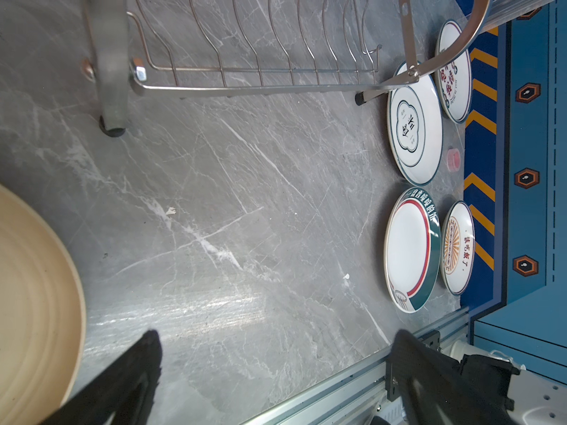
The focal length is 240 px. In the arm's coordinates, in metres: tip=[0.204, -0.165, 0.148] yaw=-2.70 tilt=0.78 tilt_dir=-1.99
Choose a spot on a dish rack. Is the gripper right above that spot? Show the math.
Dish rack: at (269, 71)
Going straight down, the gripper lands at: (179, 274)
Error right in the picture ≈ 0.089 m
Error up in the picture ≈ 0.189 m
Picture right, in the arm's axes = (cos(yaw), sin(yaw)) = (cos(-2.70), sin(-2.70)) = (-0.904, -0.427)
Picture up, in the arm's axes = (-sin(yaw), cos(yaw)) = (0.427, -0.904)
Move = error right · picture right + error up · picture up = 0.089 · (-0.904, -0.427) + 0.189 · (0.427, -0.904) = (0.000, -0.209) m
Goal = tip + move = (0.204, -0.165) + (0.000, -0.209) = (0.204, -0.374) m
Distance to move = √(0.000² + (-0.209)²) = 0.209 m
Lined up (within 0.02 m)? 0.209 ≥ 0.02, so no
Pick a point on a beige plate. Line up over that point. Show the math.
Beige plate: at (16, 309)
Going straight down, the gripper lands at: (179, 274)
Error right in the picture ≈ -0.095 m
Error up in the picture ≈ -0.007 m
Picture right, in the arm's axes = (cos(yaw), sin(yaw)) = (cos(-2.70), sin(-2.70)) = (-0.904, -0.427)
Picture up, in the arm's axes = (-sin(yaw), cos(yaw)) = (0.427, -0.904)
Move = error right · picture right + error up · picture up = -0.095 · (-0.904, -0.427) + (-0.007) · (0.427, -0.904) = (0.083, 0.047) m
Goal = tip + move = (0.204, -0.165) + (0.083, 0.047) = (0.287, -0.118) m
Distance to move = √(0.083² + 0.047²) = 0.095 m
Lined up already (within 0.02 m)? 0.095 ≥ 0.02, so no
